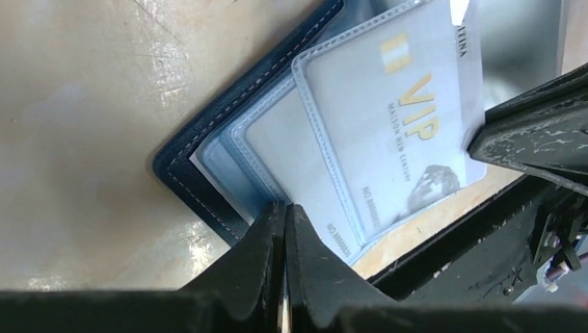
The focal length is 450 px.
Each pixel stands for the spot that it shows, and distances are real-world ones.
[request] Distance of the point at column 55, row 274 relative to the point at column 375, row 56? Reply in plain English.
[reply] Measured in 3D, the distance from the point at column 375, row 56 to the point at column 55, row 274 is 4.3 inches.
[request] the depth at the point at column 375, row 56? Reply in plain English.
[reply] From the look of it, the point at column 375, row 56 is 5.4 inches from the camera.
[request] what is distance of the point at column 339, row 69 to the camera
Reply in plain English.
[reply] The distance from the camera to the point at column 339, row 69 is 5.2 inches.
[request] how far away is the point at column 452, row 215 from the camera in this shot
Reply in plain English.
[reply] The camera sees the point at column 452, row 215 at a depth of 10.1 inches.
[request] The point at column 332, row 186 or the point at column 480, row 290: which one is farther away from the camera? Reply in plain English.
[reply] Seen from the camera, of the point at column 332, row 186 and the point at column 480, row 290 the further one is the point at column 480, row 290.
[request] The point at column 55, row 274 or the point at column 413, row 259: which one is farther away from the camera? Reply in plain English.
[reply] Depth comparison of the point at column 55, row 274 and the point at column 413, row 259: the farther is the point at column 413, row 259.
